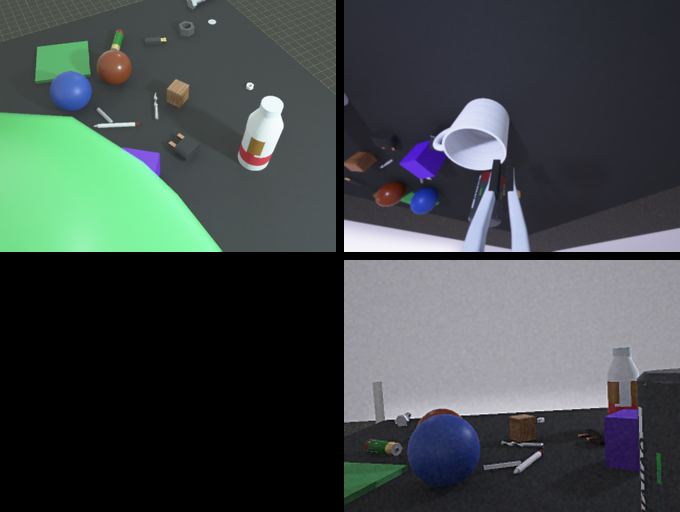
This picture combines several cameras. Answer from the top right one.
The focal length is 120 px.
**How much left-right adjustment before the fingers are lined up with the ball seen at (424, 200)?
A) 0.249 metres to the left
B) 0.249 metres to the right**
A

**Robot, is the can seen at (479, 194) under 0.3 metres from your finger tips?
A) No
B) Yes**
B

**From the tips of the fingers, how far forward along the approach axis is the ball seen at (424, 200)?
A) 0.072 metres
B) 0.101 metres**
A

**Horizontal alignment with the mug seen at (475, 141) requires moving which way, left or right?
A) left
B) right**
A

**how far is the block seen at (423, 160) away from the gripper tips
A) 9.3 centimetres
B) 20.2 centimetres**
B

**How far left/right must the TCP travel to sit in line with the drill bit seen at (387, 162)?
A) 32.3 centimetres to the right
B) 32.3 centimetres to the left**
B

